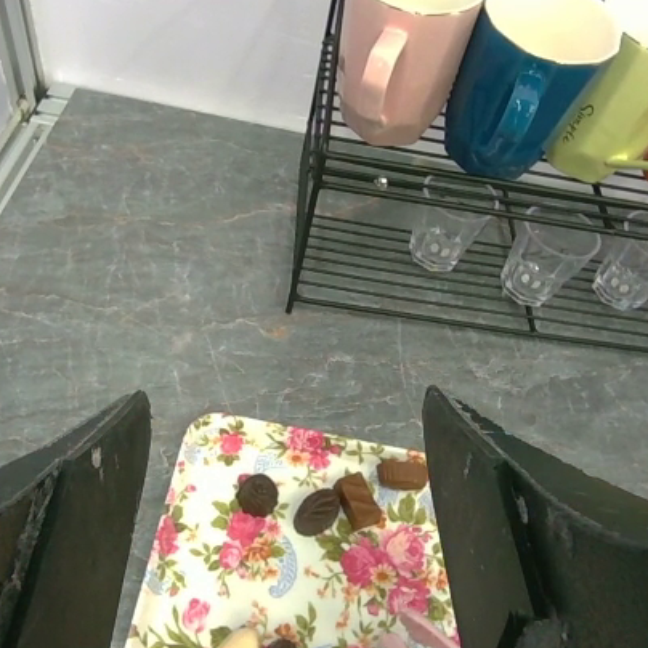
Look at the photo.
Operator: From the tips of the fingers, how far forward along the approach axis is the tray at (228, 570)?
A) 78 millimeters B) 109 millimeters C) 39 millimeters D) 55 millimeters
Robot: D
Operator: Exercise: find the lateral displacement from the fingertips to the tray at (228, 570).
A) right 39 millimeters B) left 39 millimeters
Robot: B
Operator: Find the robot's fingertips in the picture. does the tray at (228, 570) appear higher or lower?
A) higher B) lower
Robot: B
